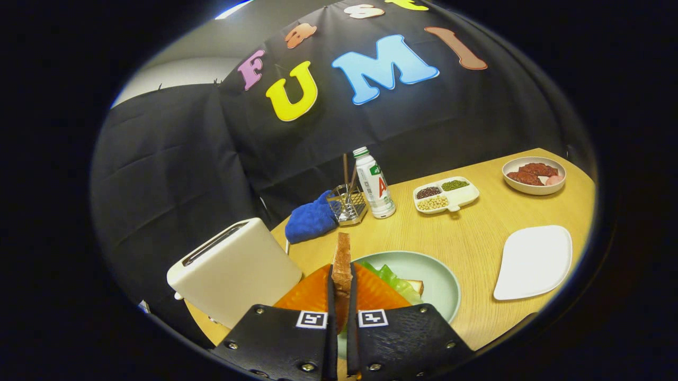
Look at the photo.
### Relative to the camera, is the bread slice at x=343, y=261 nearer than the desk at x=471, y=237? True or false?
true

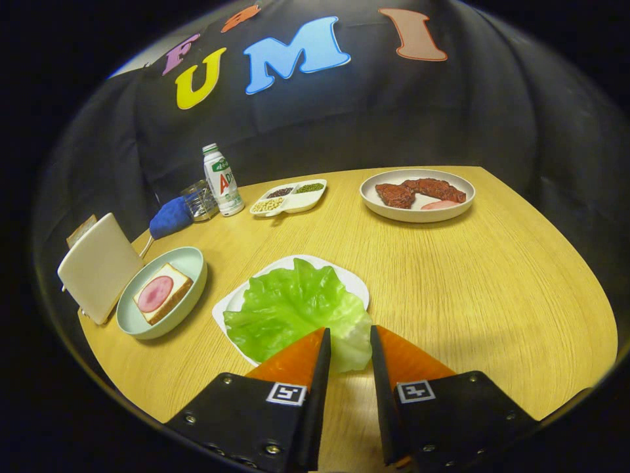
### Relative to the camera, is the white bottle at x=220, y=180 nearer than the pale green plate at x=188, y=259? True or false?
false

